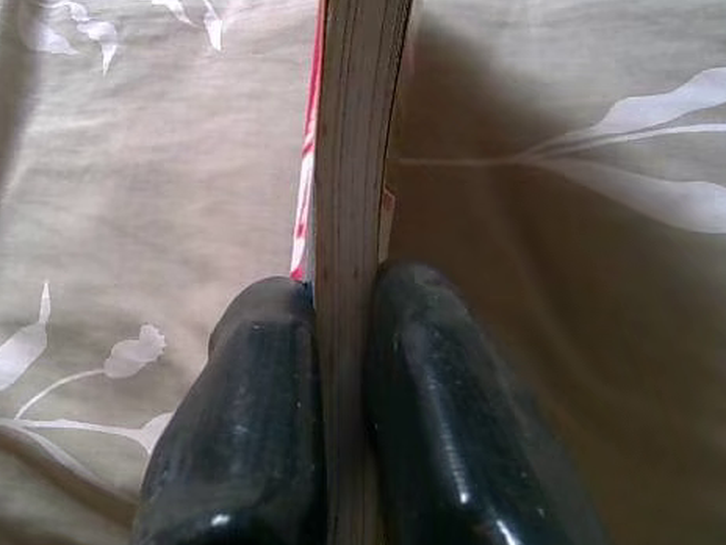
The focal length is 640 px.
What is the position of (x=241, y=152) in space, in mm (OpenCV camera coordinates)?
(-53, -52, 266)

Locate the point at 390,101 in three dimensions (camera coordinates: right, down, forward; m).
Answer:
(0.003, -0.023, 0.083)

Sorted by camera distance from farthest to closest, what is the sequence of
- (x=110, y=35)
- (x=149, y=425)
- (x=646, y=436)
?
(x=110, y=35) > (x=149, y=425) > (x=646, y=436)

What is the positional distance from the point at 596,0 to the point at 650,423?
0.15 m

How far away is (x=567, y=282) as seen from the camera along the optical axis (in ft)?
0.71

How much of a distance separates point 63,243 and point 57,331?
1.61 inches

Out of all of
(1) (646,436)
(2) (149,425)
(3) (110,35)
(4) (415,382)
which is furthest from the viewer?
(3) (110,35)

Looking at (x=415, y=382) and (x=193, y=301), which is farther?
(x=193, y=301)

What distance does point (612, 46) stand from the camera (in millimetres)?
228

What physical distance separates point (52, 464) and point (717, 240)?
0.861 feet

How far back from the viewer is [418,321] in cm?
7.5

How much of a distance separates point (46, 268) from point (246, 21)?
5.83 inches

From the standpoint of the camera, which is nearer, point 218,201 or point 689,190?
point 689,190

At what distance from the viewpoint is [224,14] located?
0.957 ft

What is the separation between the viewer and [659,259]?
209 millimetres

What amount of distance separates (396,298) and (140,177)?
0.747ft

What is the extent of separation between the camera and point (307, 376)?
6.6cm

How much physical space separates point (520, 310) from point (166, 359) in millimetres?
137

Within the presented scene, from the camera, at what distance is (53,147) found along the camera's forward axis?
295 mm

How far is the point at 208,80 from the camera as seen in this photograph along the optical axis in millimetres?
283

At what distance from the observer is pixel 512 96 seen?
0.24m

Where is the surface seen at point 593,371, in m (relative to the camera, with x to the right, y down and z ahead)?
(0.073, 0.031, 0.207)

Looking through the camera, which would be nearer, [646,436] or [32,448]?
[646,436]
